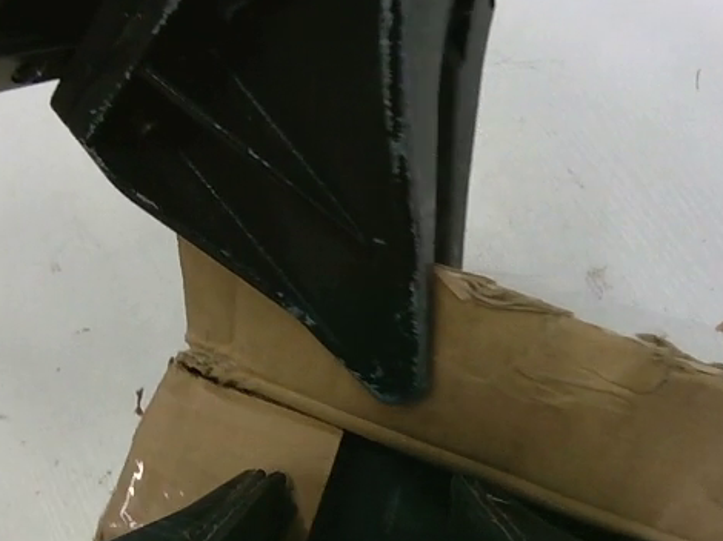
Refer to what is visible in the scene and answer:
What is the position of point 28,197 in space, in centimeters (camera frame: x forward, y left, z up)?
(42.5, 23.5, 5.1)

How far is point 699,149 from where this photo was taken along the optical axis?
352 millimetres

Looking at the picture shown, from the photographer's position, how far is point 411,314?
4.04 inches

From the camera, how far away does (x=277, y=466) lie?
0.439ft

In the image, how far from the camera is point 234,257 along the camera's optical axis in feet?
0.351

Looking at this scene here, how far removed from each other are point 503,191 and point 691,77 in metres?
0.131

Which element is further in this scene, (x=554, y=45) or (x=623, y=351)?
(x=554, y=45)

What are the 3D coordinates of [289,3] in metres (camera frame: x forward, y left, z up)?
(0.082, 0.010, 0.036)

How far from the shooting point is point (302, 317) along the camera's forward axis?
0.367 ft

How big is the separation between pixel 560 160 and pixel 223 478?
11.65 inches

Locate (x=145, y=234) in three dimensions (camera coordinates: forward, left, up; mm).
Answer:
(402, 143, 24)

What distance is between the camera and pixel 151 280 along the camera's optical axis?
15.48 inches

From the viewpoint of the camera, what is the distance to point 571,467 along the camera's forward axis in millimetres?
111

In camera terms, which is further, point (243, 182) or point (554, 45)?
point (554, 45)

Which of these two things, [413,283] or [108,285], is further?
[108,285]

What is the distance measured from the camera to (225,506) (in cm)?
10.9

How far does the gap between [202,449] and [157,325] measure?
26.4 centimetres

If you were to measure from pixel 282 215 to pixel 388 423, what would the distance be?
52 millimetres

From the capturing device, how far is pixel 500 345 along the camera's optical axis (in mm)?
106

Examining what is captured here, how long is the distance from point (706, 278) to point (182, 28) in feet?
1.088

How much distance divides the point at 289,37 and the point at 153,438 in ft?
0.330
